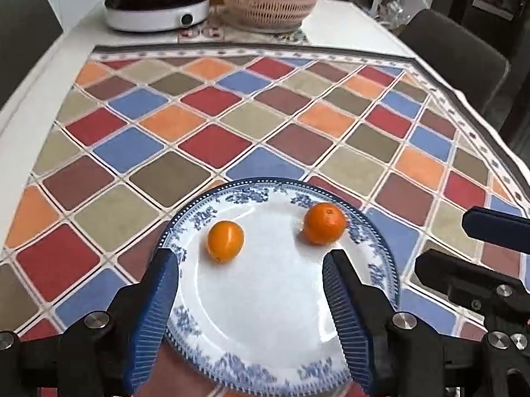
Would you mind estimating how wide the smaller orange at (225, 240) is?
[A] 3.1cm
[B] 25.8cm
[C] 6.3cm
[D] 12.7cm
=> [A] 3.1cm
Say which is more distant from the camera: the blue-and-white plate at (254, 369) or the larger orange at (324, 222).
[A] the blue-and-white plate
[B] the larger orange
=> [B] the larger orange
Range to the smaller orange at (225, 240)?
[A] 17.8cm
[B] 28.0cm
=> [B] 28.0cm
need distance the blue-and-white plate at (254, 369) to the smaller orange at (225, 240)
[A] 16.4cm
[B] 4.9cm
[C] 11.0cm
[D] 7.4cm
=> [C] 11.0cm
